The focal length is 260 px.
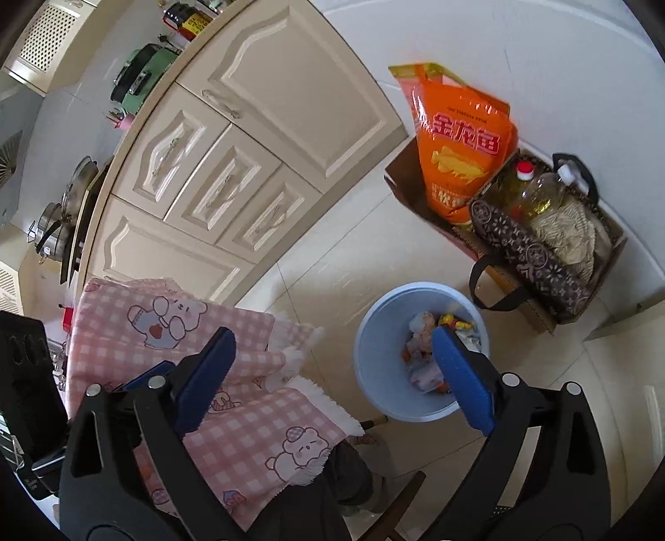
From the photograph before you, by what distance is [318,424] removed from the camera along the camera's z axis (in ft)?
0.900

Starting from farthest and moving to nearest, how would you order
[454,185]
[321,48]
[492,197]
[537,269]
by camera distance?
1. [321,48]
2. [454,185]
3. [492,197]
4. [537,269]

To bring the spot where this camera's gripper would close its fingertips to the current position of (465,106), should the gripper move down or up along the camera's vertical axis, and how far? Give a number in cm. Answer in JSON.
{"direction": "up", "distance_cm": 32.6}

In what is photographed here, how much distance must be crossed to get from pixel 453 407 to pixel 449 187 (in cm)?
45.8

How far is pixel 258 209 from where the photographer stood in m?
0.883

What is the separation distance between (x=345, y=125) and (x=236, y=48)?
0.444 meters

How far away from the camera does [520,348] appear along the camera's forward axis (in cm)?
47.7

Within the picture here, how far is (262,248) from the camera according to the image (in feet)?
3.343

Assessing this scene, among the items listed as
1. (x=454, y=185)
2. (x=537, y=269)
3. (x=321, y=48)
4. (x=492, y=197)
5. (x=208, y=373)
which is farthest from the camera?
(x=321, y=48)

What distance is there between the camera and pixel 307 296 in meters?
0.948

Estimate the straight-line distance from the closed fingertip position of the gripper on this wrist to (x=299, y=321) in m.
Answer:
0.836

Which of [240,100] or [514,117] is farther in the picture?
[240,100]

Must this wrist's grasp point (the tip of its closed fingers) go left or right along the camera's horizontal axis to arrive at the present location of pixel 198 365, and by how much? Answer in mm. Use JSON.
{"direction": "left", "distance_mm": 51}

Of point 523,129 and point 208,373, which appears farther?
point 523,129

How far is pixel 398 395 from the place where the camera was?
46.8 cm

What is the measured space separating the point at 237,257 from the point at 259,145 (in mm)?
472

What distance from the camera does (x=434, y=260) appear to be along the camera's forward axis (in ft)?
2.339

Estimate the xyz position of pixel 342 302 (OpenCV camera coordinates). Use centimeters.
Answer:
(2.6, 15.3, 85.3)

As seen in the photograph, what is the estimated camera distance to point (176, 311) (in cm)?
32.1

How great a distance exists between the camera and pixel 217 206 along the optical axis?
80.2 centimetres

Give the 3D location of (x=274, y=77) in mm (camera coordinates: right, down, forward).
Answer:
(-172, -509, 586)

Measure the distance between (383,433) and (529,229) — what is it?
24.99 inches

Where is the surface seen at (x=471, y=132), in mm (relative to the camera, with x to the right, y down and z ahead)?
(270, -244, 412)

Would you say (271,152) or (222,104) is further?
(271,152)

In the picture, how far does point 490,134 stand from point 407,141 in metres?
0.584

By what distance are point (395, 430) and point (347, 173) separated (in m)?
0.885

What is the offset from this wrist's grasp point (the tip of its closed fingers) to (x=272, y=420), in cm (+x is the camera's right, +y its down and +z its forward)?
(-7.5, 15.6, 12.1)
